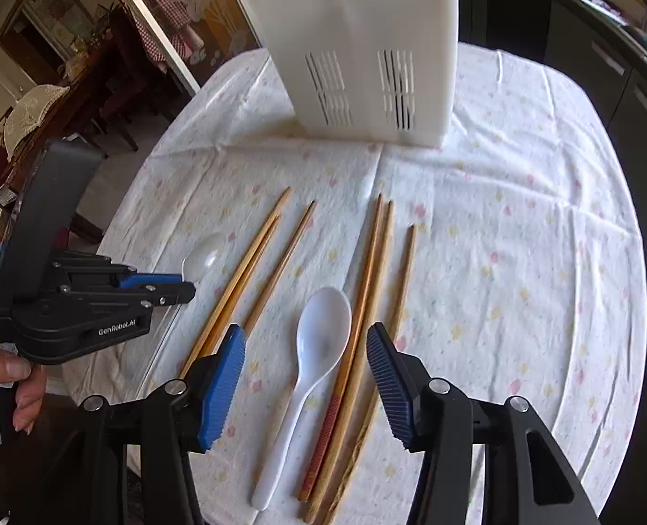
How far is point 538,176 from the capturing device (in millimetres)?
194

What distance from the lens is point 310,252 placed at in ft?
0.705

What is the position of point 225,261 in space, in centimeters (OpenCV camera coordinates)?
(-8.1, -0.1, 23.0)

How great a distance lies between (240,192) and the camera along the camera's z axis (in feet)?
0.841

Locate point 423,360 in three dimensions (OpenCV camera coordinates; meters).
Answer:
(0.065, 0.062, 0.168)

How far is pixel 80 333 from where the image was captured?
3.90 inches

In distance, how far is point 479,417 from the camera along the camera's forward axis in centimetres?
6.5

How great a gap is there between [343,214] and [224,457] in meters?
0.207

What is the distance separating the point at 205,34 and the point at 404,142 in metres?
1.320

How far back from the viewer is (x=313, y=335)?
0.188 metres

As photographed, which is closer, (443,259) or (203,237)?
(443,259)

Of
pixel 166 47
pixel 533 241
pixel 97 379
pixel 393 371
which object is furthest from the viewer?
pixel 166 47

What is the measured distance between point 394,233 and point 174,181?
0.812 ft

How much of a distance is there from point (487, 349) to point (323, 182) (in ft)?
0.597

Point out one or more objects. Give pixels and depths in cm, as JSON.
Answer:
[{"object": "white plastic spoon", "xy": [320, 332], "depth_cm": 18.8}, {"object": "white slotted utensil holder", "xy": [365, 48], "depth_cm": 15.3}]

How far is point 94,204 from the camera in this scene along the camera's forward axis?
161.1 centimetres

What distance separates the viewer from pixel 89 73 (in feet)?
3.508

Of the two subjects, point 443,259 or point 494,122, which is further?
point 494,122
